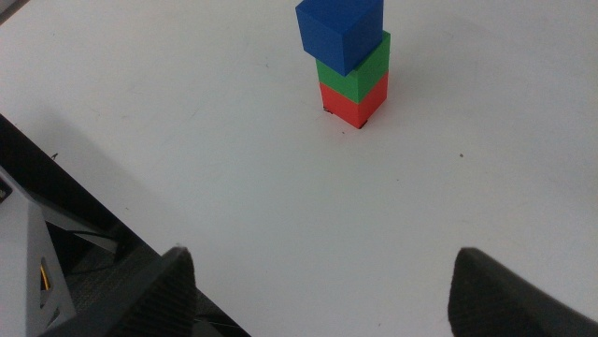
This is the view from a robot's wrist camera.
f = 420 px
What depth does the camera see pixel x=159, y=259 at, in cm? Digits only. 10.6
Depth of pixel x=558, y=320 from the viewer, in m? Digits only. 0.079
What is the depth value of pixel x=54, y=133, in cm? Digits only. 52.3
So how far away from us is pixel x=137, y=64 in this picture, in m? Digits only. 0.548
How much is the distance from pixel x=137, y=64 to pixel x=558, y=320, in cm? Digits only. 55.9
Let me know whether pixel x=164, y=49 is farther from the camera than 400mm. Yes.
